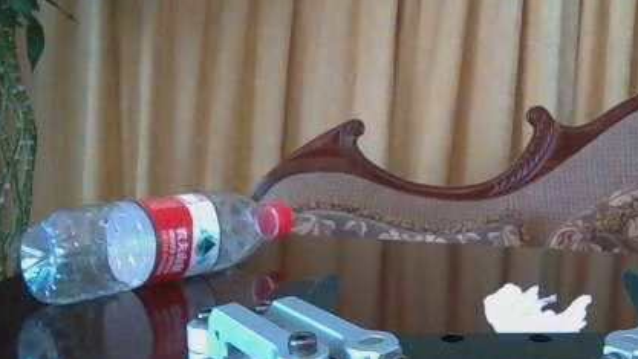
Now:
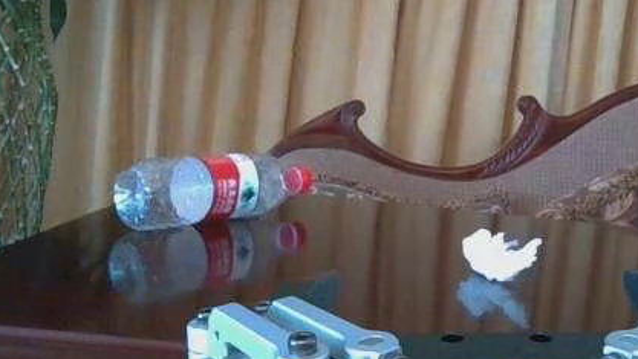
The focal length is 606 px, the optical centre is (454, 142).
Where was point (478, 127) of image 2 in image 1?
[485, 142]
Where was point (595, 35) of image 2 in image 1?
[604, 40]
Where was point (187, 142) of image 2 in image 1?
[180, 172]
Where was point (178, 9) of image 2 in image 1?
[165, 33]
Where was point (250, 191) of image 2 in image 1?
[208, 241]
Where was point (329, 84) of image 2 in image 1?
[327, 104]
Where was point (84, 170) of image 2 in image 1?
[73, 205]
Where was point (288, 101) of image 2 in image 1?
[284, 123]
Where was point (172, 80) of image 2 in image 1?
[161, 106]
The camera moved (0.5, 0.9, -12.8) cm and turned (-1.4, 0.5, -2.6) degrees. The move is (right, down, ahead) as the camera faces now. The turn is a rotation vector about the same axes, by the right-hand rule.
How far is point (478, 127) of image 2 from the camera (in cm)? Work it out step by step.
In image 1: (485, 142)
Lens distortion: small
Corrected for the turn = (485, 142) rotated by (1.4, -0.5, 2.6) degrees = (480, 128)
Shift in x = 480 − 478 = 2 px, too small to triangulate
Depth ≈ 247.4 cm
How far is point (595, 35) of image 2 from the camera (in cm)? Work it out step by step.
In image 1: (604, 40)
Lens distortion: small
Corrected for the turn = (604, 40) rotated by (1.4, -0.5, 2.6) degrees = (604, 32)
Shift in x = 604 − 595 = 9 px, too small to triangulate
Depth ≈ 251.9 cm
